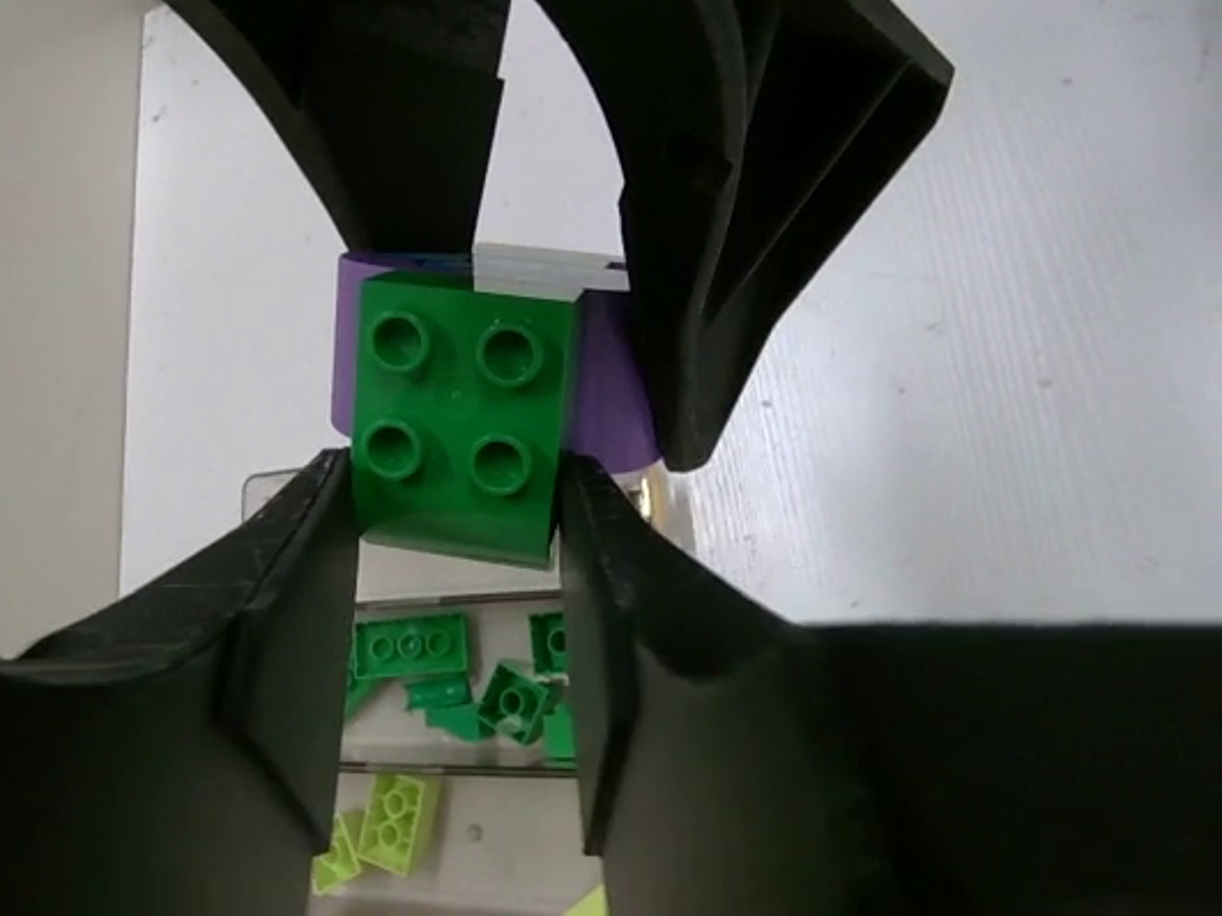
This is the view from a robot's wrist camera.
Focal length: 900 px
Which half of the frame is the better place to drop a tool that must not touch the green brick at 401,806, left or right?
right
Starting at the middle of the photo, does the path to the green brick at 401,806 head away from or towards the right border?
away from
